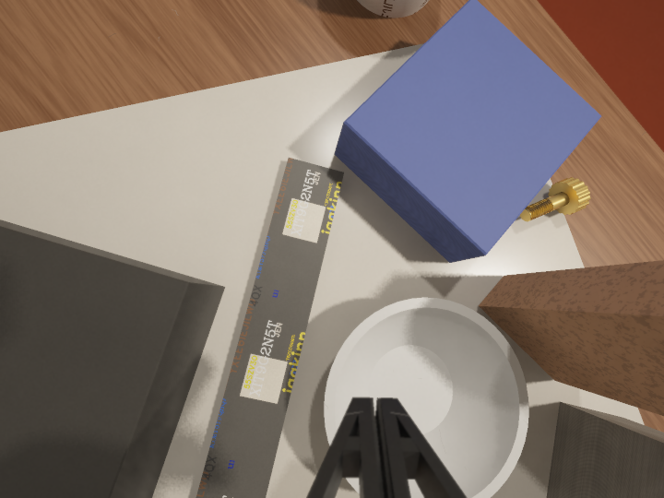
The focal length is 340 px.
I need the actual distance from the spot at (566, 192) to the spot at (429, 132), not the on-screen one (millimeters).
Roughly 90 mm
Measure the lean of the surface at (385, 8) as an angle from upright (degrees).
Roughly 15°
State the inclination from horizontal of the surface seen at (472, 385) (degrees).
Roughly 45°
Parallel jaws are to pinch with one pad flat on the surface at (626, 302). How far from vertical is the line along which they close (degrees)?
Roughly 90°
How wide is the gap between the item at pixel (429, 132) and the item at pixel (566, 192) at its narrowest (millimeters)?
Roughly 8 mm
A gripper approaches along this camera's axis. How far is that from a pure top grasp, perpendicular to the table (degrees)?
Roughly 10°
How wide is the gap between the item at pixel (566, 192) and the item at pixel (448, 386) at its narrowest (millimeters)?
Roughly 65 mm
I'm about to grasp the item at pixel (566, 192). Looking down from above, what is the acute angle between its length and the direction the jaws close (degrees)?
Roughly 24°
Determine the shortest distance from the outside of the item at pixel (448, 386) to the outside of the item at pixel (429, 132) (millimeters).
Roughly 23 mm
